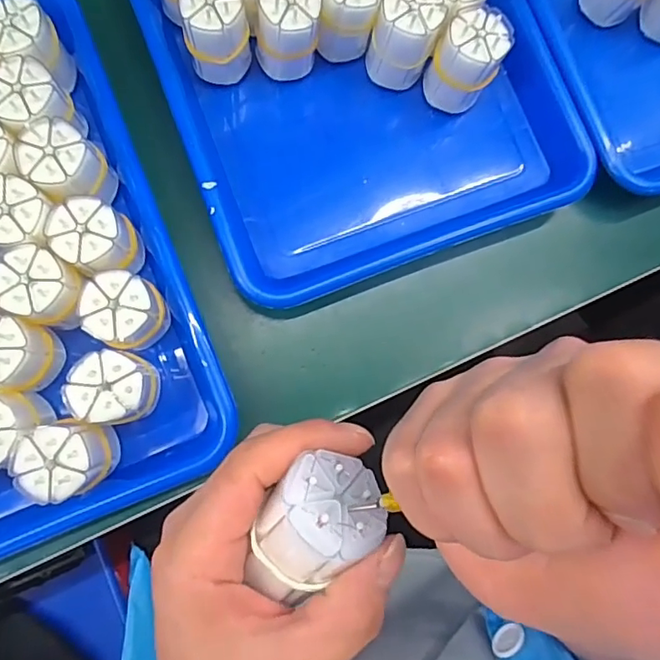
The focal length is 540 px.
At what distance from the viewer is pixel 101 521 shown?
0.327 metres

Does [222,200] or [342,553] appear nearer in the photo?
[342,553]

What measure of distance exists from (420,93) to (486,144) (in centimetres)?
5.8

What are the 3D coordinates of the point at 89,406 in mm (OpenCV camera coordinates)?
(-123, 39, 271)

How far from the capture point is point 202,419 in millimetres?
335

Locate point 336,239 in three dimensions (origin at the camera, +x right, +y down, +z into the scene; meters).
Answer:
(0.004, -0.060, 0.356)

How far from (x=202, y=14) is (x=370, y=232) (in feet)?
0.539

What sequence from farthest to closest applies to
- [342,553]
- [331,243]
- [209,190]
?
[331,243], [209,190], [342,553]

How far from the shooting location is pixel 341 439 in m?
0.197

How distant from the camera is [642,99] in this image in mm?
388

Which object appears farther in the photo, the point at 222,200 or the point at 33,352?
the point at 222,200

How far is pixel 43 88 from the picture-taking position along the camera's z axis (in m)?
0.290

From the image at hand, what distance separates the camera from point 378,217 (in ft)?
1.182

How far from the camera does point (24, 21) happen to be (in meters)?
0.290

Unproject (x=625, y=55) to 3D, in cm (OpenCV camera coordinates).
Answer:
(21.6, -20.2, 39.7)

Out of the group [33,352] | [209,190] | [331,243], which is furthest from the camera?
[331,243]

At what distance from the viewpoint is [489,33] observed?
317mm

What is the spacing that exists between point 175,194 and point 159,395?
131 millimetres

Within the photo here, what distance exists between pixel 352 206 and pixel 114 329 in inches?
6.87

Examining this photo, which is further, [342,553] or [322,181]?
[322,181]

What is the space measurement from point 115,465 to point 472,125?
0.325 m

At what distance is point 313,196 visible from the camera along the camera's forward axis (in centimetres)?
36.2

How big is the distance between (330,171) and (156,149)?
0.118m
